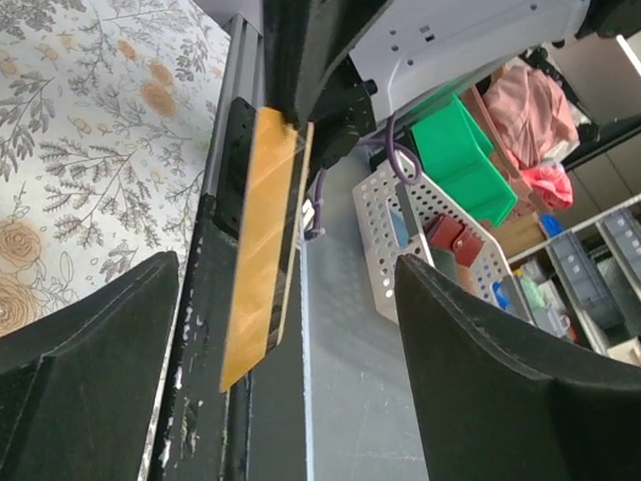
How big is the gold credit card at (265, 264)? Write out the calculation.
Physical size ~ 7.9 cm
Edges: (251, 368), (285, 121)
Size in pixels = sqrt((285 - 251)**2 + (368 - 121)**2) = 249 px
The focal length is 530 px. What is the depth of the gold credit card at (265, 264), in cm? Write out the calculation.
Depth = focal length * physical size / size in pixels = 530 * 7.9 / 249 = 16.8 cm
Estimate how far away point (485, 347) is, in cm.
8.0
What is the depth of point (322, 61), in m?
0.179
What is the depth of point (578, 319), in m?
3.591
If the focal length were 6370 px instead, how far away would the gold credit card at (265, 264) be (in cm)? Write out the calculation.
Depth = focal length * physical size / size in pixels = 6370 * 7.9 / 249 = 202.1 cm
